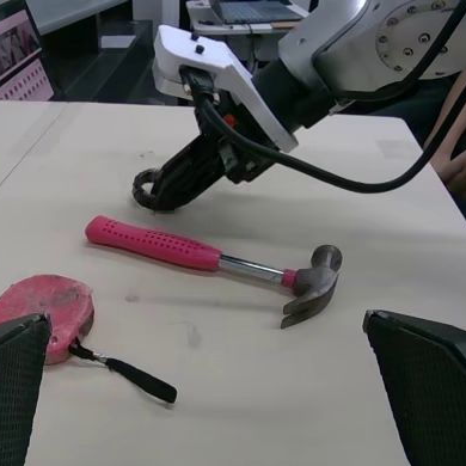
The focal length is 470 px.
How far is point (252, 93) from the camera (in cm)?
30.1
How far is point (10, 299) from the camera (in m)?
0.30
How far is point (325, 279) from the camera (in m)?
0.30
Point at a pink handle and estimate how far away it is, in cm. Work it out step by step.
Location: (176, 250)
Edges: (87, 227), (218, 260)
Size in pixels = √((218 - 87)² + (260 - 227)²) = 135 px
Real size ≈ 10.3 cm
Distance = focal length × real size / size in pixels = 470 × 10.3 / 135 = 35.9 cm
